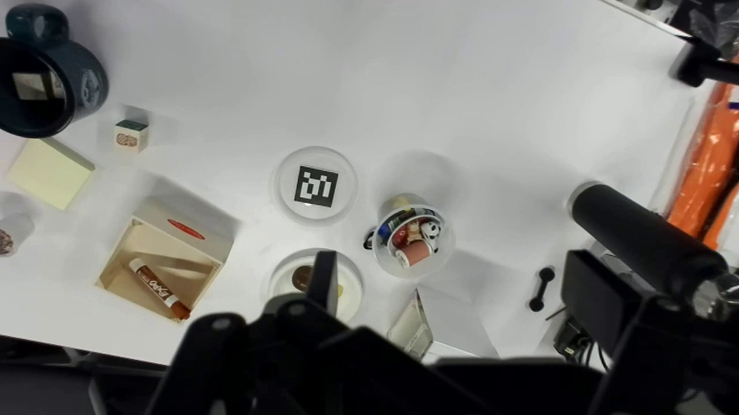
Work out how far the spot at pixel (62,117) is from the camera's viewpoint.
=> 48.5 cm
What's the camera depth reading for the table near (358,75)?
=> 55.5 cm
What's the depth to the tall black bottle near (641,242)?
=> 51.0 cm
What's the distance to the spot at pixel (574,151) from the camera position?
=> 62.6 cm
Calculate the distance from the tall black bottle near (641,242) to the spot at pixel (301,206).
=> 44.5 cm
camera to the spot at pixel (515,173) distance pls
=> 63.4 cm
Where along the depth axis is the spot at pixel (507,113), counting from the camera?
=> 59.4 cm
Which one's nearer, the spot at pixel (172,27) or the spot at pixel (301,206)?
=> the spot at pixel (172,27)
